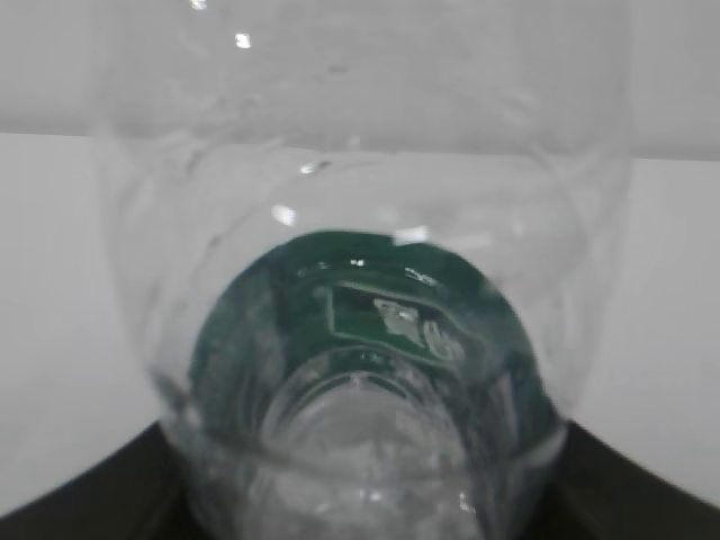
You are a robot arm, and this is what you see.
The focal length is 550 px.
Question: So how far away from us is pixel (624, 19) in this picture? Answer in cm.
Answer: Approx. 29.4 cm

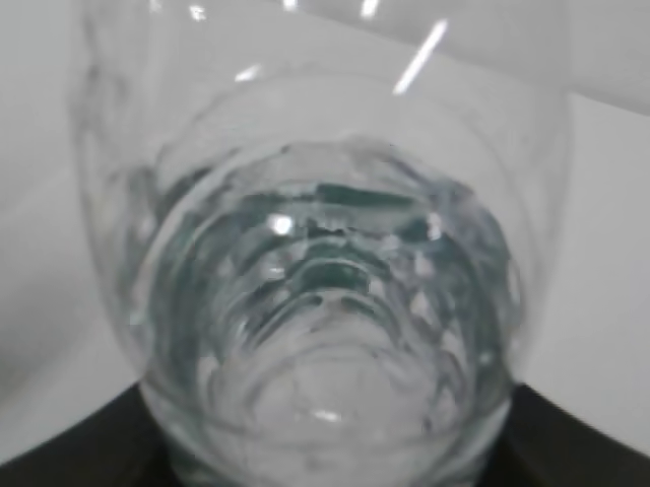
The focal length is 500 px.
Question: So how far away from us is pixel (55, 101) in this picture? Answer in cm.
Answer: Approx. 35.5 cm

